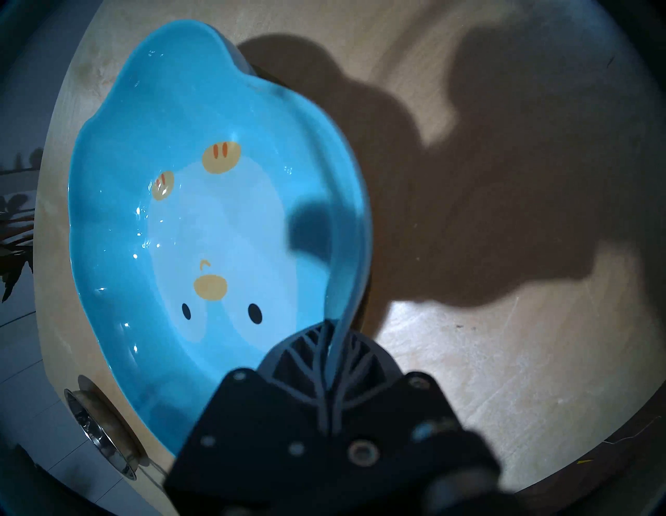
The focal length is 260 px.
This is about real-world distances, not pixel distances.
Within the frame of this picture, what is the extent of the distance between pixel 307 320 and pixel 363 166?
0.273 ft

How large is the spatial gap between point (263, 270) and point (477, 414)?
5.99 inches

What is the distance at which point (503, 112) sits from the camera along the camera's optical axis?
0.323ft

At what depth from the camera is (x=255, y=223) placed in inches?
4.97

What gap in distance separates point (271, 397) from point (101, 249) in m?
0.173

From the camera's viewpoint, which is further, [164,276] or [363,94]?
[164,276]

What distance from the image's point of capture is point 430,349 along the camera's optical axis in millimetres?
136

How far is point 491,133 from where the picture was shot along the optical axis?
0.103 meters

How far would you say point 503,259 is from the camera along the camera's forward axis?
0.374ft

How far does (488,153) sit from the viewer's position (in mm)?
105

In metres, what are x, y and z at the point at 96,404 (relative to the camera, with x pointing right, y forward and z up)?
(-0.360, 0.306, -0.228)

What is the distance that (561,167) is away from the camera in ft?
0.314

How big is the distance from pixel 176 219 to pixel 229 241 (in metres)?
0.042

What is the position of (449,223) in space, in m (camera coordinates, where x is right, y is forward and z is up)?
(0.057, 0.118, 0.016)

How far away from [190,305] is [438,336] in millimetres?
154

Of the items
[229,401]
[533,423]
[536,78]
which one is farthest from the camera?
[533,423]

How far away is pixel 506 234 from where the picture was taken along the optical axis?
11.1 centimetres

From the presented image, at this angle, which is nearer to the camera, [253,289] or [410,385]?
[410,385]

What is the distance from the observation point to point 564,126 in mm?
90

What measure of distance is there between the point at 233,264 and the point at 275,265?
0.091 feet

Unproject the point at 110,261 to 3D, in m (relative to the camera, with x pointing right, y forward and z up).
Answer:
(-0.154, 0.158, -0.003)

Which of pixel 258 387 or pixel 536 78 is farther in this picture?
pixel 536 78

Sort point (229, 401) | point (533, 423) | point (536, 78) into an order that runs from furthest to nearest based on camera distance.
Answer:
point (533, 423) → point (536, 78) → point (229, 401)
